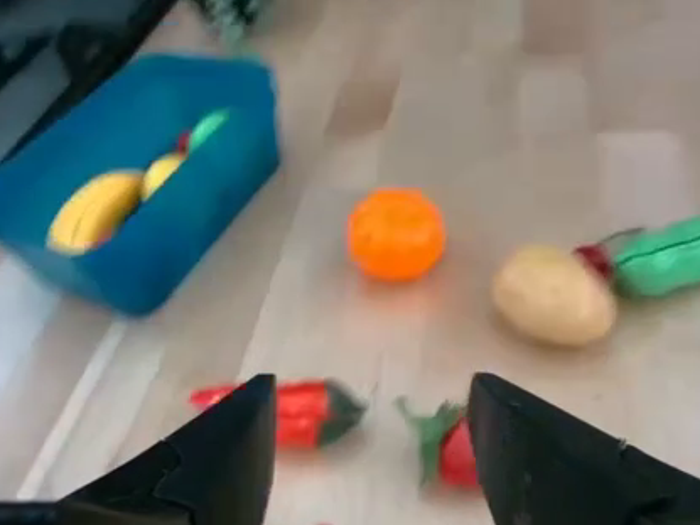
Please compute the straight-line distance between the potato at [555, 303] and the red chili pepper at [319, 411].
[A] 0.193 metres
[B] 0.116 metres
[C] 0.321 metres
B
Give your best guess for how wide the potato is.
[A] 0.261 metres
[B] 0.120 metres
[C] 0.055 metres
C
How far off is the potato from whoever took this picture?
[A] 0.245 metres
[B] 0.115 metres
A
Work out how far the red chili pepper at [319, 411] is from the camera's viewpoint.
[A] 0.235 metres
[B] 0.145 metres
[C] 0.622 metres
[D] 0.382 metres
A
